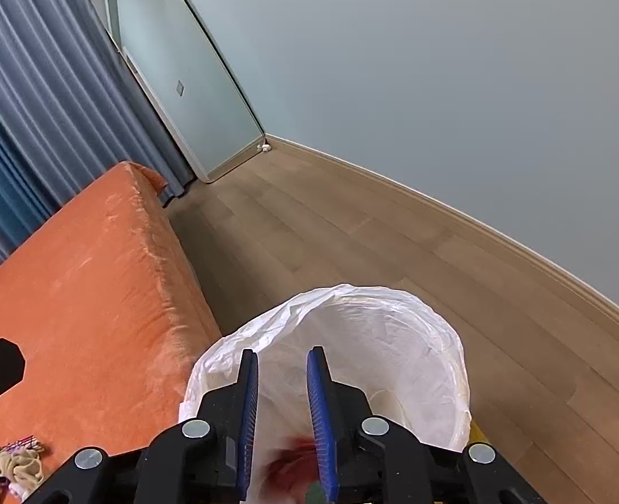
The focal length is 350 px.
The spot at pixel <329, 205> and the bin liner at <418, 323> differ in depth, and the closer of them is the bin liner at <418, 323>.
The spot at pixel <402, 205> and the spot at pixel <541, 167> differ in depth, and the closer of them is the spot at pixel <541, 167>.
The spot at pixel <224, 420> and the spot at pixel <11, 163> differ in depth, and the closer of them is the spot at pixel <224, 420>.
